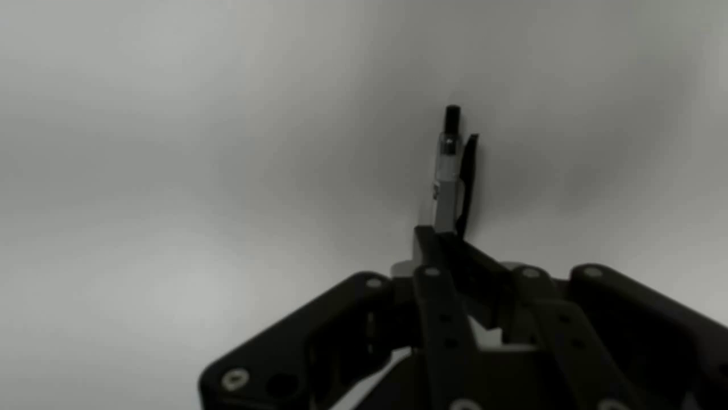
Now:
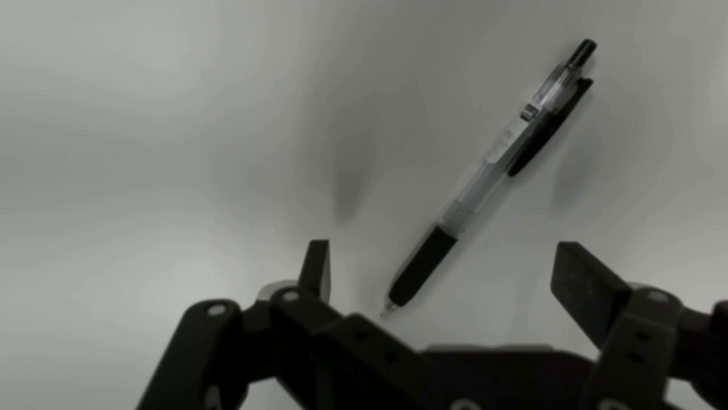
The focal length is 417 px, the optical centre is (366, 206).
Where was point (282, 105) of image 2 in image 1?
[303, 200]
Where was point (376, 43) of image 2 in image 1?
[393, 147]
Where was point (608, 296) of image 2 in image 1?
on the gripper
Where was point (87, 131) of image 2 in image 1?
[119, 223]
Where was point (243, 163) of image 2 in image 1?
[264, 251]
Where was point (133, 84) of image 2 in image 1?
[165, 182]
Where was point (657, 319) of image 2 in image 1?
on the gripper
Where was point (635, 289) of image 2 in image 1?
on the gripper
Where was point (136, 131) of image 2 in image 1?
[165, 223]
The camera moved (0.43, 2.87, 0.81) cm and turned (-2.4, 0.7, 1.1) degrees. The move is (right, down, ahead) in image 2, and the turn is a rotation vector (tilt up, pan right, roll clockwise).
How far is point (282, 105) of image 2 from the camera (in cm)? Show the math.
Match in image 1: (303, 200)
Lens distortion: small
Corrected for the turn = (303, 200) rotated by (2.4, -0.7, -1.1) degrees = (297, 184)
Shift in y = 184 − 105 = 79 px
Pixels from centre = 184 − 206 = -22 px
Depth = (focal length × move down − pixels from centre × move ahead) ÷ shift = (417 × 2.87 − (-22) × 0.81) ÷ 79 = (1196.79 − (-17.82)) ÷ 79 = 1214.61 ÷ 79 = 15.4 cm
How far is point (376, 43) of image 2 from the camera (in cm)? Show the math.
Match in image 1: (393, 147)
Lens distortion: small
Corrected for the turn = (393, 147) rotated by (2.4, -0.7, -1.1) degrees = (387, 129)
Shift in y = 129 − 43 = 86 px
Pixels from centre = 129 − 206 = -77 px
Depth = (focal length × move down − pixels from centre × move ahead) ÷ shift = (417 × 2.87 − (-77) × 0.81) ÷ 86 = (1196.79 − (-62.37)) ÷ 86 = 1259.16 ÷ 86 = 14.6 cm
